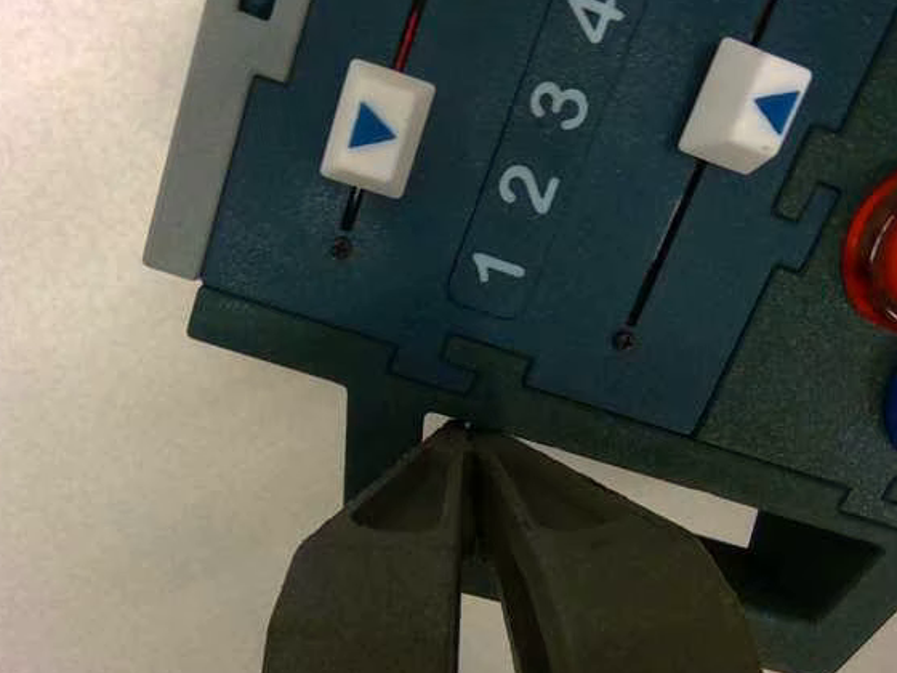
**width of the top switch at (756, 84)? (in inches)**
~0.6 in.

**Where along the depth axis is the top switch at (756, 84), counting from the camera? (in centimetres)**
~10.6 cm.

